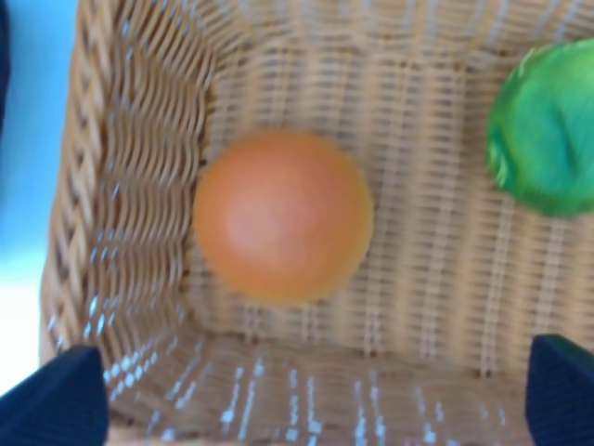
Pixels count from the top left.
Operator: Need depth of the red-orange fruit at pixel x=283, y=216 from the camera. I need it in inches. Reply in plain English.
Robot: Along the camera's viewing axis, the red-orange fruit at pixel x=283, y=216 is 7.2 in out.
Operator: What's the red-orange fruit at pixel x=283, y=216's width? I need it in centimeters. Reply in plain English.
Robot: From the image, the width of the red-orange fruit at pixel x=283, y=216 is estimated at 6.2 cm.
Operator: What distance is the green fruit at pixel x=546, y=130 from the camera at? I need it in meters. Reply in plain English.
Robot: In this image, the depth of the green fruit at pixel x=546, y=130 is roughly 0.186 m.
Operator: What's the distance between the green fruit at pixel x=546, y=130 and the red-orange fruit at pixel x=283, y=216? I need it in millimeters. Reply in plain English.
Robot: Taking depth into account, the green fruit at pixel x=546, y=130 and the red-orange fruit at pixel x=283, y=216 are 91 mm apart.
